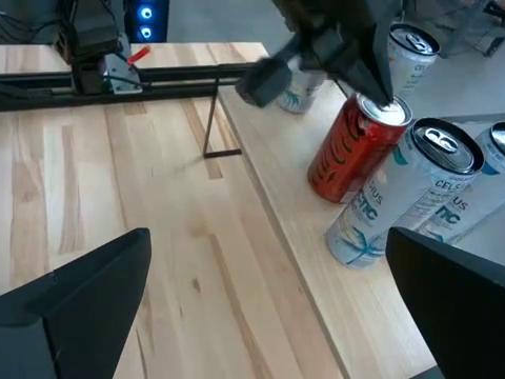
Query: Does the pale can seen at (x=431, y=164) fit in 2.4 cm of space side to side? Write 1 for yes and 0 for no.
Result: 0
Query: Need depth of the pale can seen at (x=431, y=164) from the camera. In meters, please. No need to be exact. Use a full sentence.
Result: The pale can seen at (x=431, y=164) appears at a camera distance of 0.23 m.
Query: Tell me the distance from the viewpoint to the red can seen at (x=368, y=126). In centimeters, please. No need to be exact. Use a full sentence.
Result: The distance between the lens and the red can seen at (x=368, y=126) is 30 cm.
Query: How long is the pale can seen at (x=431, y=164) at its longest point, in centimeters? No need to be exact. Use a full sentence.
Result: Physically, the pale can seen at (x=431, y=164) is about 16 cm in length.
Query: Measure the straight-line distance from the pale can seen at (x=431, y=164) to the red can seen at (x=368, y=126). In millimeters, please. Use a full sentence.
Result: From the pale can seen at (x=431, y=164) to the red can seen at (x=368, y=126) it is 86 mm.
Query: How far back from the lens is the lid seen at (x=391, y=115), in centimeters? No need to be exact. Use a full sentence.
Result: The camera is separated from the lid seen at (x=391, y=115) by 30 cm.
